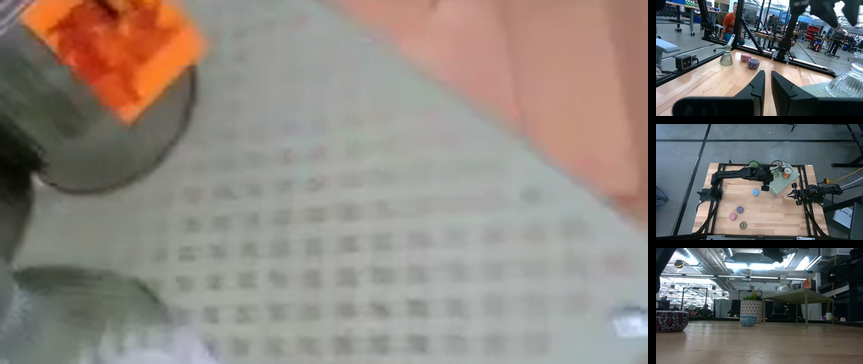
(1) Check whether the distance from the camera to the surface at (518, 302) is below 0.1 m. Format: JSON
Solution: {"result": false}
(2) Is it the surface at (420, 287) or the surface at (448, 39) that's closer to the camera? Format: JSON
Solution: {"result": "surface at (420, 287)"}
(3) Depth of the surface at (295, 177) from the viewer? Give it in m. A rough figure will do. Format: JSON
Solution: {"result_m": 0.28}
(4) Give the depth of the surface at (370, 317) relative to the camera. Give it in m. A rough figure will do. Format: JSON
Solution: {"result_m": 0.25}
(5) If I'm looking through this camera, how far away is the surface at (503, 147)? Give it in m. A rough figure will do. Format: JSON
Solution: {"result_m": 0.26}
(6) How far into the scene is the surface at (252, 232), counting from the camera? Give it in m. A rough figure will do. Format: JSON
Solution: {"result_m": 0.27}
